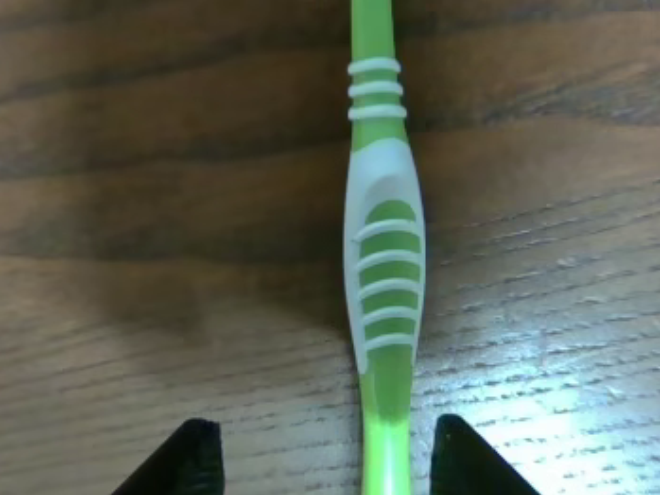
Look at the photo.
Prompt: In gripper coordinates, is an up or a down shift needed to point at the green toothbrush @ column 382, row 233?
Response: up

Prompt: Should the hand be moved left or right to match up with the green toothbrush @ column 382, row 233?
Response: right

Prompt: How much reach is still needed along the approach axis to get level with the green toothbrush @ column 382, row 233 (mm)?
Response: 16 mm

